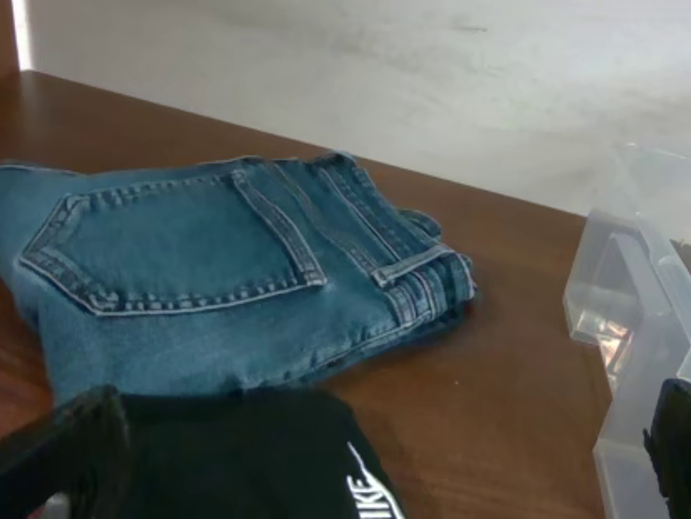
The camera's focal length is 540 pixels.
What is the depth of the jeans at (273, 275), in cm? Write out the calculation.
Real size ≈ 28.0 cm
Endpoints: (5, 282), (469, 270)
Size in the image = √((469 - 5)² + (282 - 270)²) = 464 px
Distance from the camera = focal length · real size / size in the image = 540 · 28.0 / 464 = 32.6 cm
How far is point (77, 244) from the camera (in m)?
0.302
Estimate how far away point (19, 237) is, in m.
0.307
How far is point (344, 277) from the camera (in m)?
0.340
